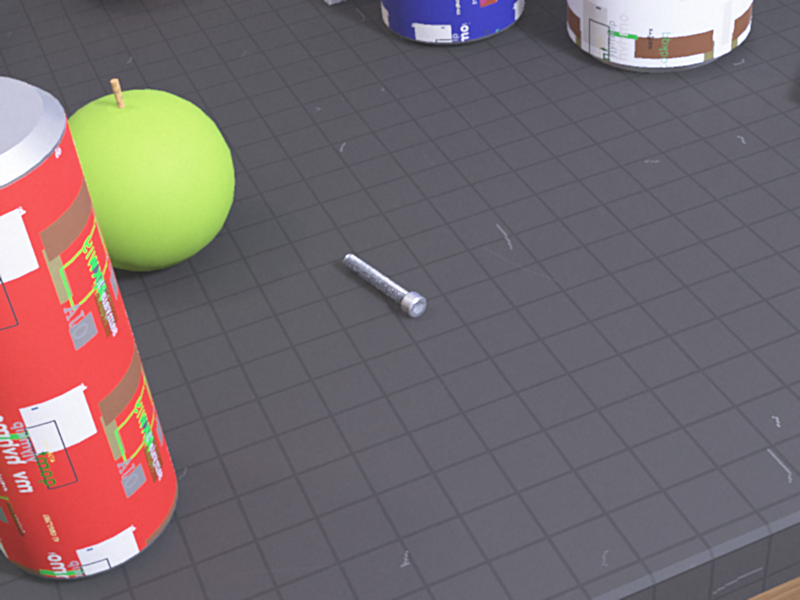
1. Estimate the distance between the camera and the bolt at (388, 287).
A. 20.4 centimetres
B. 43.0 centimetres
B
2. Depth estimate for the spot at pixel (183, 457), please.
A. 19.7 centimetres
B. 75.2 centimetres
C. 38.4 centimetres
C
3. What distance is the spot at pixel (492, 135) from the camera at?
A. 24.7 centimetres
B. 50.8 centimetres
B
